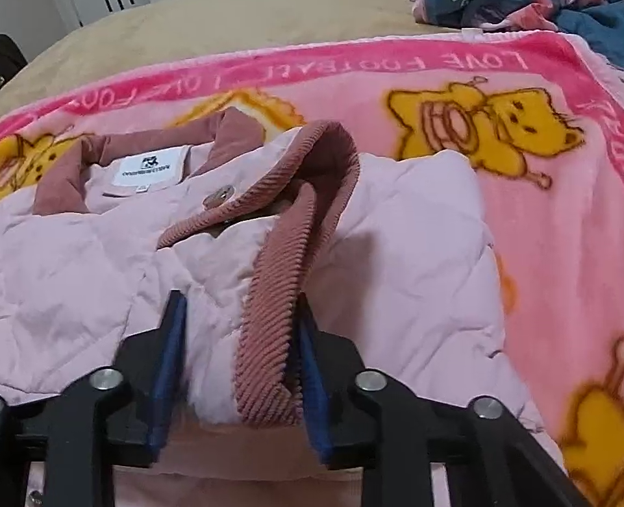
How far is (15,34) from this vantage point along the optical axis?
73.93 inches

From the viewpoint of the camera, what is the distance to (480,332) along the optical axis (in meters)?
0.19

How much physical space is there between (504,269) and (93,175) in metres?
0.39

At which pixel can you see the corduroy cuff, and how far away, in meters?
(273, 331), 0.104 meters

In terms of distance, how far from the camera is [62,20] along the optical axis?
2408mm

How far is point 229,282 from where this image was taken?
0.12 m

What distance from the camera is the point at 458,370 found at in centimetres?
17.7

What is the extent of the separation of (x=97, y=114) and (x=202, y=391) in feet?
1.83

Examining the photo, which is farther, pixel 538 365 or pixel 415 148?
pixel 415 148

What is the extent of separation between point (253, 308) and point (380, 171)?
186mm

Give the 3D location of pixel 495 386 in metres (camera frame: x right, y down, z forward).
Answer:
(0.091, 0.066, 0.173)

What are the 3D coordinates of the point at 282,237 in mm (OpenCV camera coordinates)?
(-9, -5, 126)

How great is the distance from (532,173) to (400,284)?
20.9 centimetres

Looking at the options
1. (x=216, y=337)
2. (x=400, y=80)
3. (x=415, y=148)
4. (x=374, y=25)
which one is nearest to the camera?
(x=216, y=337)

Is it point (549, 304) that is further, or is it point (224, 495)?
point (549, 304)

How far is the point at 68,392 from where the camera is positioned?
0.221 feet

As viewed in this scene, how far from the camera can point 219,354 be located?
0.10 m

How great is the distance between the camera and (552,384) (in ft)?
0.66
